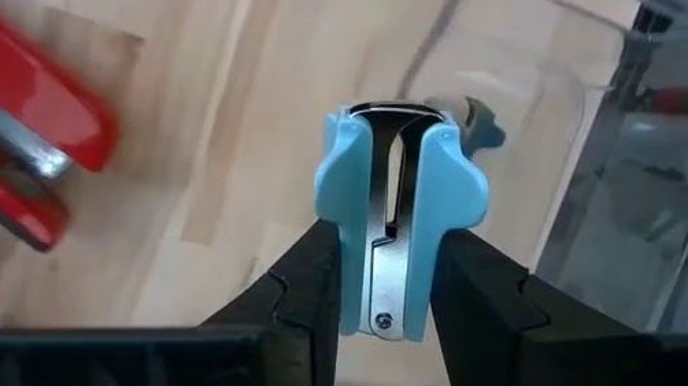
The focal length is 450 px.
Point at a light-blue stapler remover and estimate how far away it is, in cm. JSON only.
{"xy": [388, 247], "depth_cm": 9.0}
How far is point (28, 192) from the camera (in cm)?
18.7
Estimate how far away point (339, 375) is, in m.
0.275
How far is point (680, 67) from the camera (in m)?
0.289
